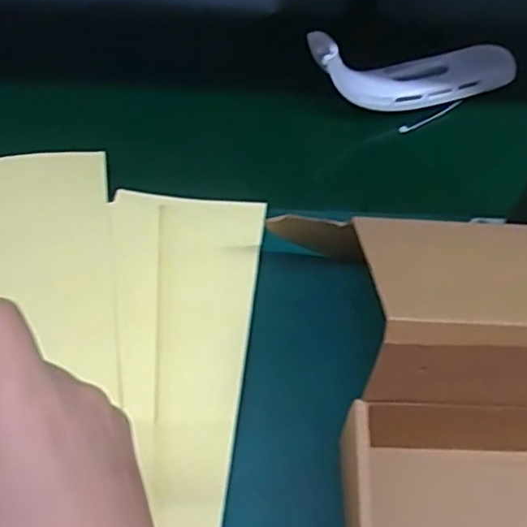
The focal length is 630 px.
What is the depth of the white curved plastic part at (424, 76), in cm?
53.9
